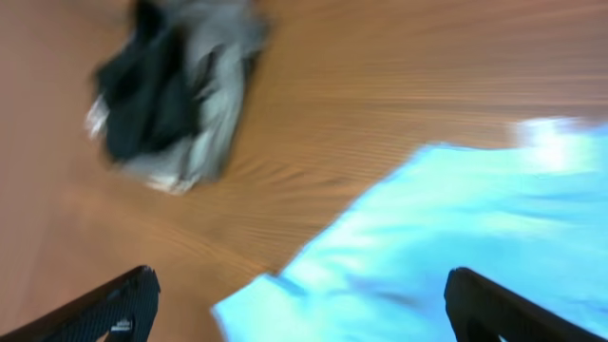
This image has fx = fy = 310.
Q: In a straight line, how far is the cloth at <461, 212> from the fingertips? Roughly is fine.
A: Around 23 cm to the cloth at <461, 212>.
Q: State the lateral offset of the black garment at <142, 86> with respect to the gripper tips. Roughly is fine.
A: Just about 21 cm to the left.
Q: If the end effector travels 24 cm straight along where it's pointed, does it stop short of the black garment at <142, 86>? Reply YES or NO.
A: YES.
